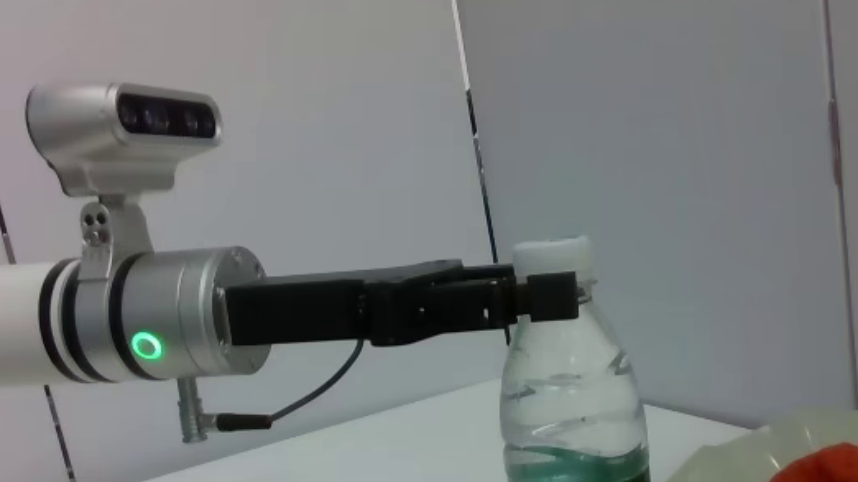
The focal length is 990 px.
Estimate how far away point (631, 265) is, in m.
0.762
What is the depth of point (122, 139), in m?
0.387
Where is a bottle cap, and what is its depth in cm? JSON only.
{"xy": [562, 255], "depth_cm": 37.6}
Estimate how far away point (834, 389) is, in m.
0.621
